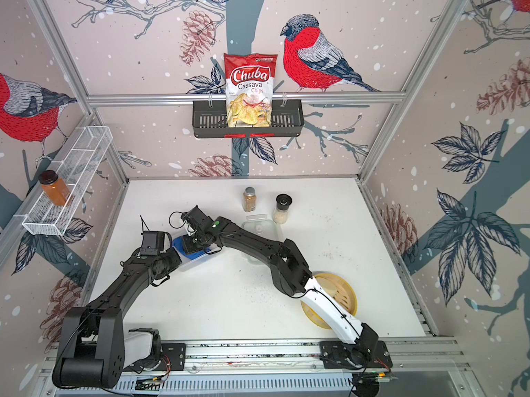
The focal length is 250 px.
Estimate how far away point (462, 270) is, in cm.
74.6
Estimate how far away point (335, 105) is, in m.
1.019
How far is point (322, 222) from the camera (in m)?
1.070
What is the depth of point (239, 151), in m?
1.182
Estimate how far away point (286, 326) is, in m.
0.807
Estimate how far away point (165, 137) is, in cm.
111.7
